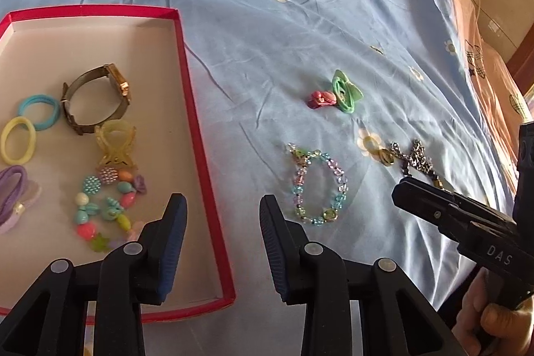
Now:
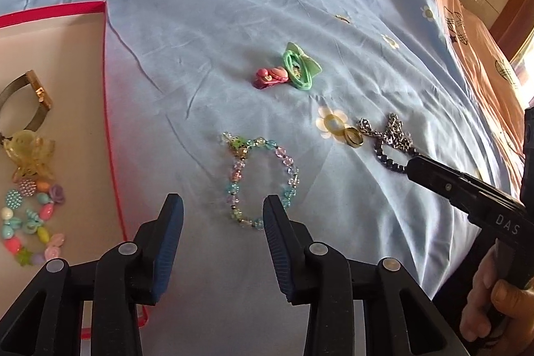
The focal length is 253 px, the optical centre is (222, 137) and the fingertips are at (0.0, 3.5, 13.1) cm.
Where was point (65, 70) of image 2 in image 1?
[140, 68]
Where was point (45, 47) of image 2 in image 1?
[114, 43]
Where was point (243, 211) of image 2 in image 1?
[305, 209]
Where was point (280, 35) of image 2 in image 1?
[326, 61]
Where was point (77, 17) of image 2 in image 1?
[147, 20]
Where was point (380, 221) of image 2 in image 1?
[407, 227]
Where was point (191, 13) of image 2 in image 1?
[250, 31]
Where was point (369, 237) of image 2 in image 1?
[398, 240]
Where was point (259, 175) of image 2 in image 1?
[316, 182]
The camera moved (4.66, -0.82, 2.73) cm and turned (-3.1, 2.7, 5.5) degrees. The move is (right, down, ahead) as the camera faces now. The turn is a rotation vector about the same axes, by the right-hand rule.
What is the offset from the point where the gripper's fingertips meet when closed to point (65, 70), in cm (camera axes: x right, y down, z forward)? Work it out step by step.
Match in image 1: (140, 68)
Lens distortion: too large to triangulate
Depth ≈ 19.2 cm
Right of the camera ≈ -14.3 cm
Down from the camera ≈ -6.1 cm
From the fingertips = (right, down, depth) - fingertips = (-14.3, -6.1, 19.2) - (0.0, 3.5, 13.1) = (-14.3, -9.6, 6.1) cm
Would the fingertips close on that exact spot? no
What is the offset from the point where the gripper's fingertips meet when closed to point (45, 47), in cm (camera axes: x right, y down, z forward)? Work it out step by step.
Match in image 1: (114, 43)
Lens distortion: too large to triangulate
Depth ≈ 19.7 cm
Right of the camera ≈ -17.9 cm
Down from the camera ≈ -9.1 cm
From the fingertips = (right, down, depth) - fingertips = (-17.9, -9.1, 19.7) - (0.0, 3.5, 13.1) = (-17.9, -12.6, 6.6) cm
Would the fingertips close on that exact spot? no
